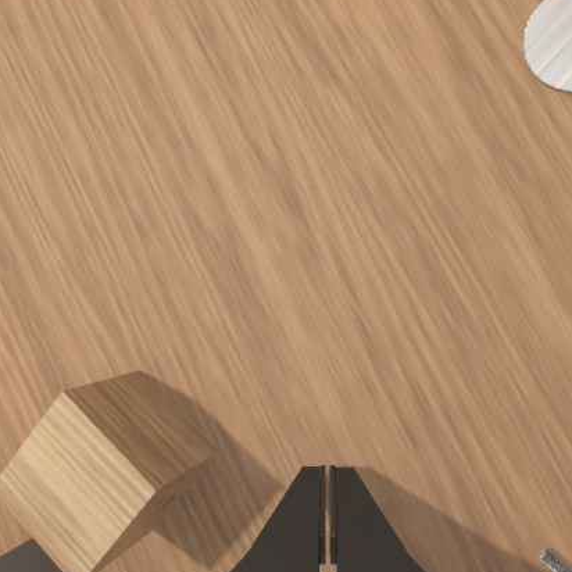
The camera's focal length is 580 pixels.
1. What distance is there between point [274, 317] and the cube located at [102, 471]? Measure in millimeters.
56 millimeters
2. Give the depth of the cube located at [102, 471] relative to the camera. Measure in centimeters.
13.6 centimeters
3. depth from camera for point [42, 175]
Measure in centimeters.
18.1 centimeters
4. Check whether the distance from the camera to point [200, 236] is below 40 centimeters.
Yes
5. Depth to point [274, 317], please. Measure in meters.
0.157 meters
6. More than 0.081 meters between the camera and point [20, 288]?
Yes
